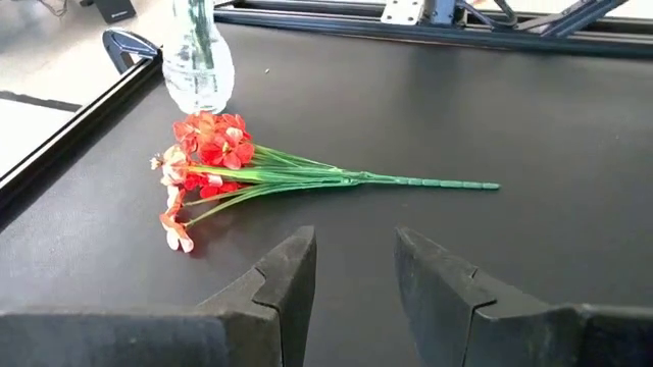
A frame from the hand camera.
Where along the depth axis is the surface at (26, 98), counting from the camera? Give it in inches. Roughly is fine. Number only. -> 81
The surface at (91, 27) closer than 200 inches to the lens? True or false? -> True
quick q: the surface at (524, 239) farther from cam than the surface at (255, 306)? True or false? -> True
